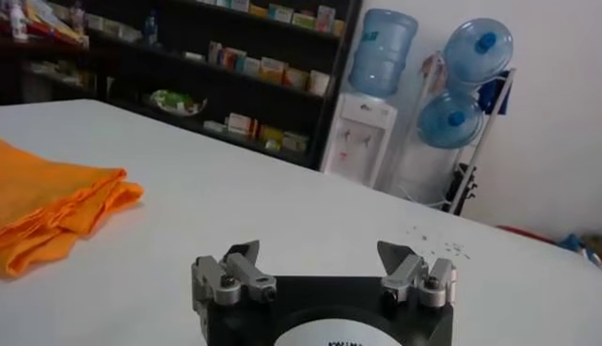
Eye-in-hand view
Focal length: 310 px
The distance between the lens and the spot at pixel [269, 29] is 1.834 m.
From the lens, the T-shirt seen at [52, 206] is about 0.341 m away.
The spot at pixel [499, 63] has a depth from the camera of 1.293 m.
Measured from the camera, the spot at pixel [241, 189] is 0.544 m away.
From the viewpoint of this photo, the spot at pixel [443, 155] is 1.836 m away.
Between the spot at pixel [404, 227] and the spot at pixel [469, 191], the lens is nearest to the spot at pixel [404, 227].
